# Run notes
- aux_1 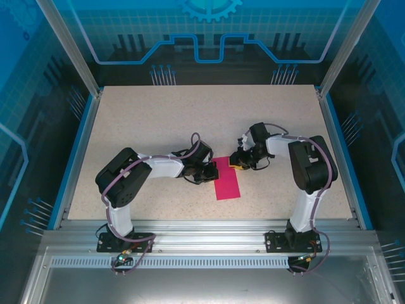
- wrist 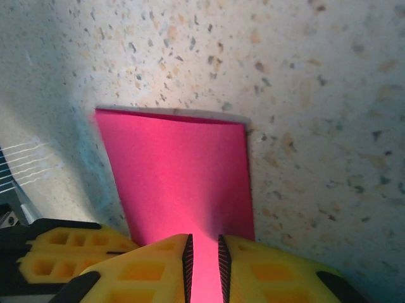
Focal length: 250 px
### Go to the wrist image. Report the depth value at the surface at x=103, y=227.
Around 16.2cm.

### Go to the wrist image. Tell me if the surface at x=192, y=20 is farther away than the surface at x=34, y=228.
Nope.

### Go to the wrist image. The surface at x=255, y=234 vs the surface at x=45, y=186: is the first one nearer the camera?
Yep.

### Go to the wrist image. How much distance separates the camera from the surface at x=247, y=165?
Around 7.2cm.

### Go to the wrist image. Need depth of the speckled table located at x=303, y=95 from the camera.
Around 5.4cm.

